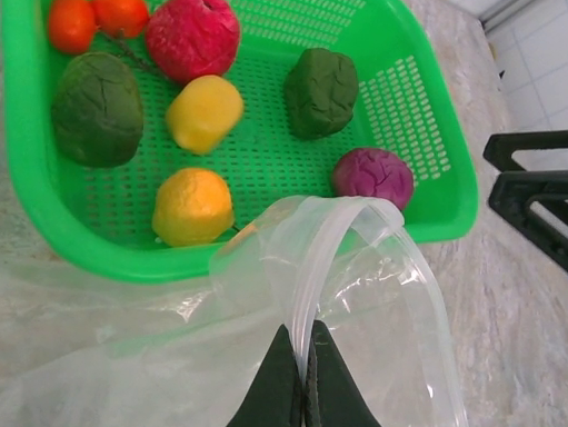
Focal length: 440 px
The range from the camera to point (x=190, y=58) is 0.330 m.
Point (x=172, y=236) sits 0.295 m from the camera.
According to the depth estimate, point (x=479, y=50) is 0.742 m from the camera.
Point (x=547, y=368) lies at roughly 0.548 m from the camera.
